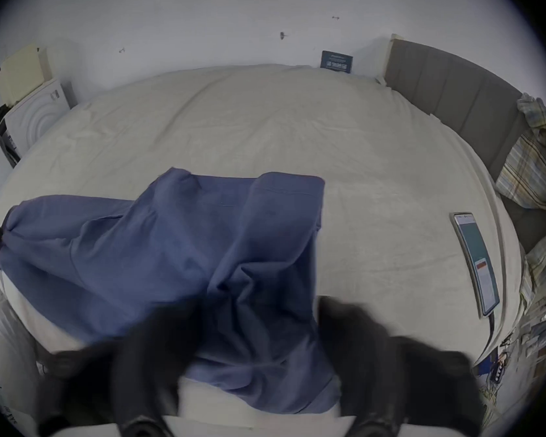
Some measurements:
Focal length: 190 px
Query: The surface at 315,251 from the surface at 242,55, distance?
Result: approx. 1079 mm
Query: The surface at 221,175 from the surface at 144,168, distance?
Result: approx. 123 mm
Query: The surface at 173,141 from the surface at 232,152, distance?
Result: approx. 113 mm
